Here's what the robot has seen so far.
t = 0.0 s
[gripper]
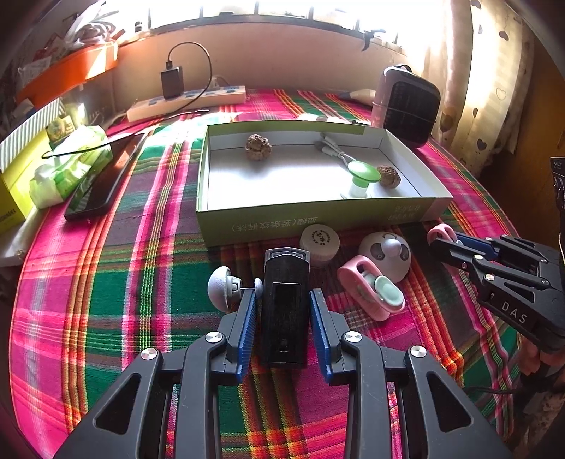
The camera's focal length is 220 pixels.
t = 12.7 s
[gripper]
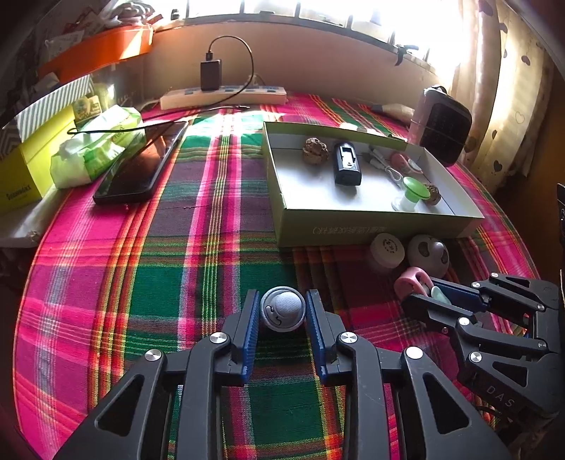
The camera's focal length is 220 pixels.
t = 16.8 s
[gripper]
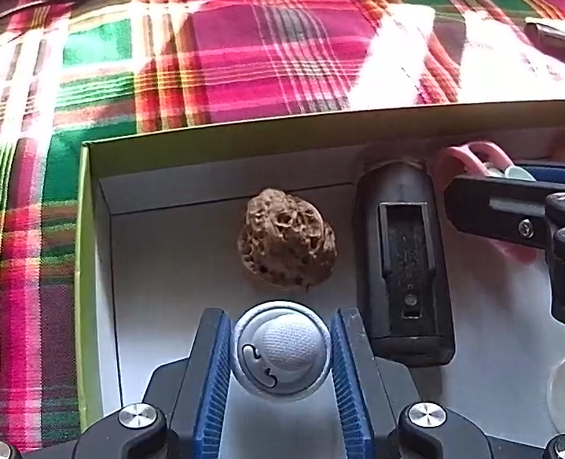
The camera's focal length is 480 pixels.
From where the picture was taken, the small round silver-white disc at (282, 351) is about 109 mm away.
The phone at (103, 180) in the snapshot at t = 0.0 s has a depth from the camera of 190 mm.
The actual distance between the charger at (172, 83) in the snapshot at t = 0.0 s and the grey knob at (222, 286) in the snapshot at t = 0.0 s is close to 430 mm.
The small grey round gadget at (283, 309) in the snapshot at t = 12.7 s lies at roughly 98 mm from the camera.
